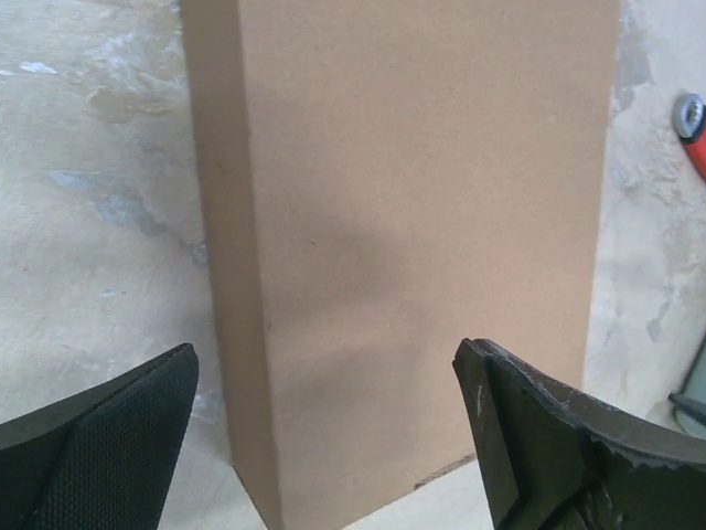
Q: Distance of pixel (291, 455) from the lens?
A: 16.5 centimetres
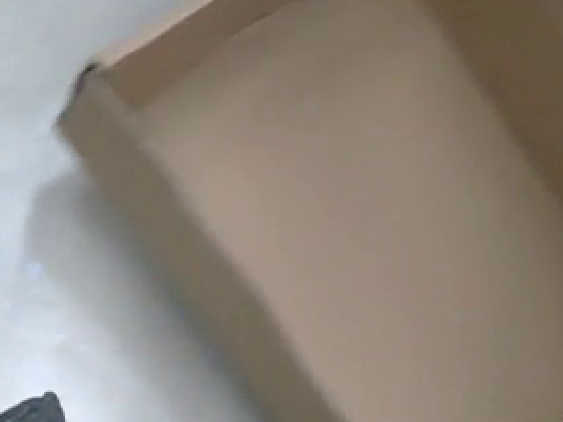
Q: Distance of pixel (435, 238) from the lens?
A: 38.2 centimetres
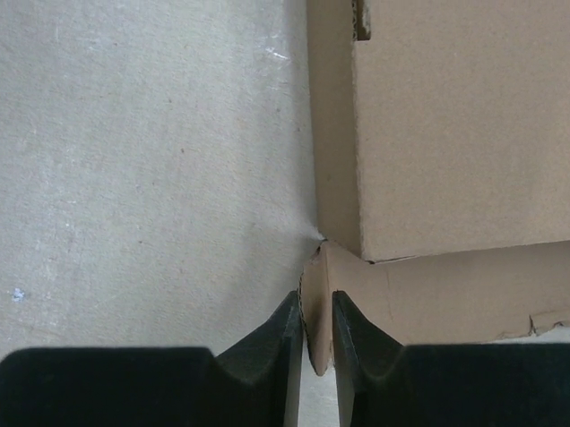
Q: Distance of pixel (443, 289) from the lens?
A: 17.8 centimetres
